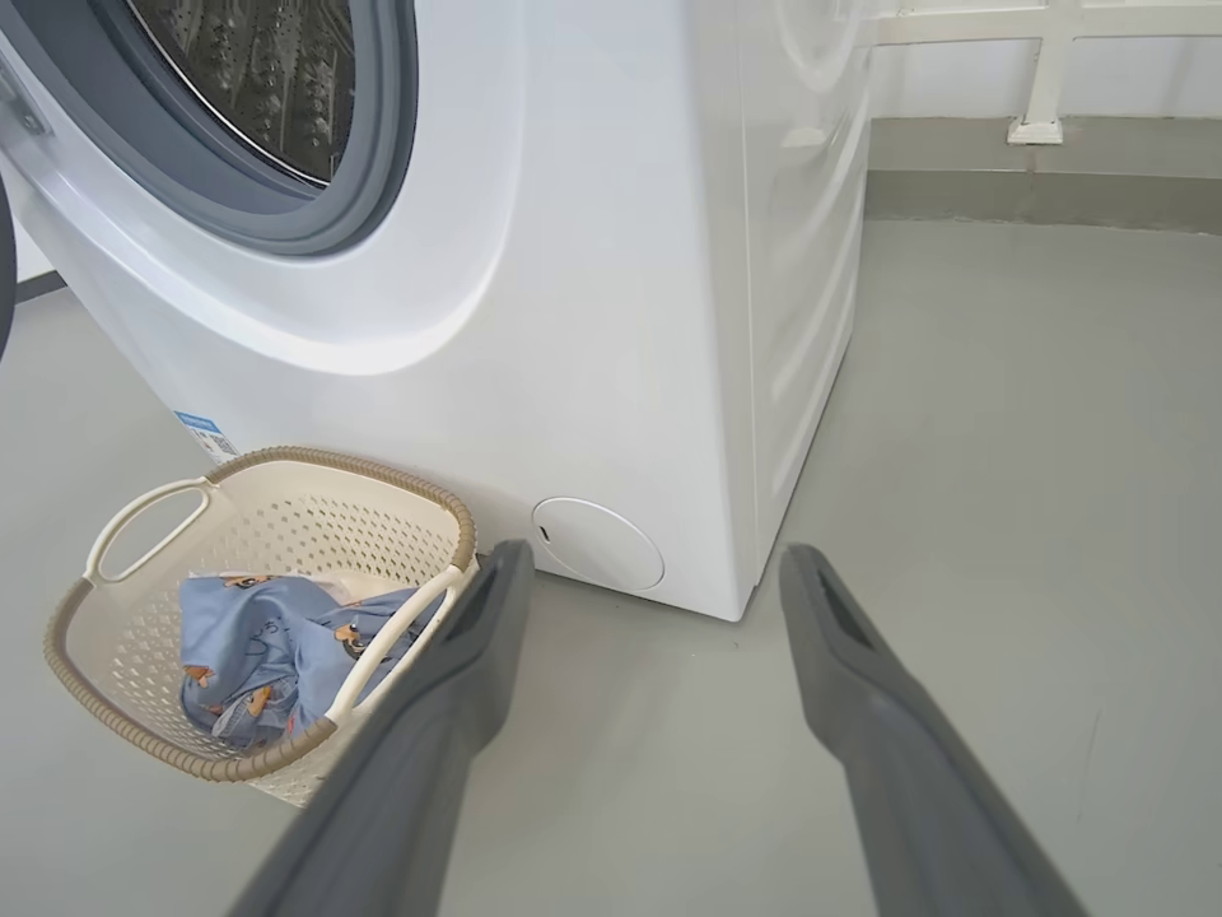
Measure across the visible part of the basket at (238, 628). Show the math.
Actual span ≈ 22.9 cm
Endpoints: (157, 757), (348, 457)
Span in the image = √((348 - 157)² + (757 - 457)²) = 356 px
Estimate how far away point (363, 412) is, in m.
0.444
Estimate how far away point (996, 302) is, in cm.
69.3
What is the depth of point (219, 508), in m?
0.496
